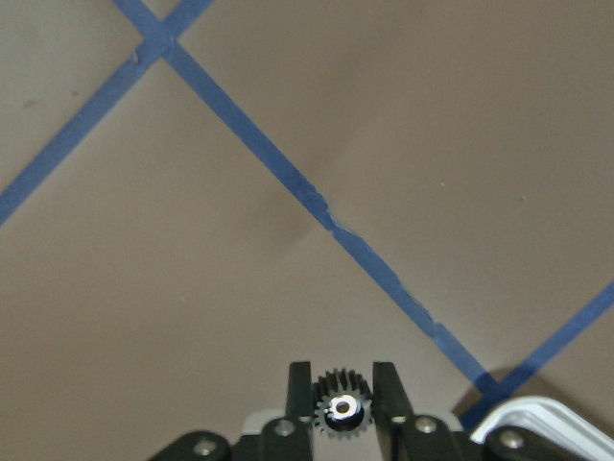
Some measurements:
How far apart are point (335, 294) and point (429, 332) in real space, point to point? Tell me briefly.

They're about 53 mm apart.

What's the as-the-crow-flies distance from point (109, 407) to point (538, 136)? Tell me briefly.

Roughly 258 mm in a straight line.

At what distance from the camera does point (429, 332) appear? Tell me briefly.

Somewhere near 231 mm.

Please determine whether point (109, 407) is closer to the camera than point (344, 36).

No.

